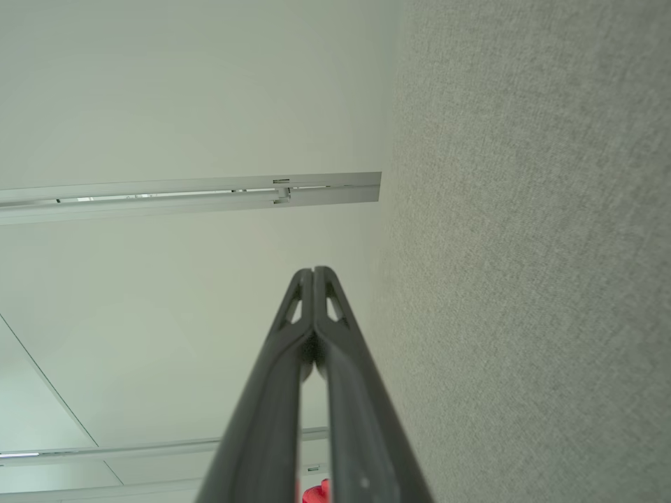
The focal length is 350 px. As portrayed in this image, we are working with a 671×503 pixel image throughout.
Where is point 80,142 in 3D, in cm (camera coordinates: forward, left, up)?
(60.6, 48.6, 21.0)

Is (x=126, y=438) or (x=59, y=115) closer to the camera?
(x=59, y=115)

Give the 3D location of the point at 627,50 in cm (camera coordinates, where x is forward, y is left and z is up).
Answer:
(12.9, -10.5, 7.2)

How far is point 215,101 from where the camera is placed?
61.8cm

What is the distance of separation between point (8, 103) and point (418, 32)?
2.310 ft

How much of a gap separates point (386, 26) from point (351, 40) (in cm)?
6.2

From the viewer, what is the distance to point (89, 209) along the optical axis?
2.139ft

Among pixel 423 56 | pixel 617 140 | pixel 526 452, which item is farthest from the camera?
pixel 423 56

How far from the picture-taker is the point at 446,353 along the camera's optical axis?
0.27m

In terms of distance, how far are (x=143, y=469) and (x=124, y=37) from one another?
1362mm

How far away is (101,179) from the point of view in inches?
25.69

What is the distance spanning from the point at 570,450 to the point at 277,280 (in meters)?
0.75

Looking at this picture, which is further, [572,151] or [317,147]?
[317,147]

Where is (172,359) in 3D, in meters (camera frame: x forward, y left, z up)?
(0.936, 0.462, -0.307)

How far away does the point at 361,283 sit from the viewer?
917 mm

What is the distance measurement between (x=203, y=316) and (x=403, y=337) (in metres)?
0.67

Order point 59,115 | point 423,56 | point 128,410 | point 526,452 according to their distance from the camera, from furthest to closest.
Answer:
point 128,410 → point 59,115 → point 423,56 → point 526,452

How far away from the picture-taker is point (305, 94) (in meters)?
0.64

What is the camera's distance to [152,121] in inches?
24.14

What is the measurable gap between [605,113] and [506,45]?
78 mm

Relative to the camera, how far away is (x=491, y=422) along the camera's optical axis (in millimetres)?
221

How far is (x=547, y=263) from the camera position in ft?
0.56

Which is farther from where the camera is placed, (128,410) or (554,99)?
(128,410)
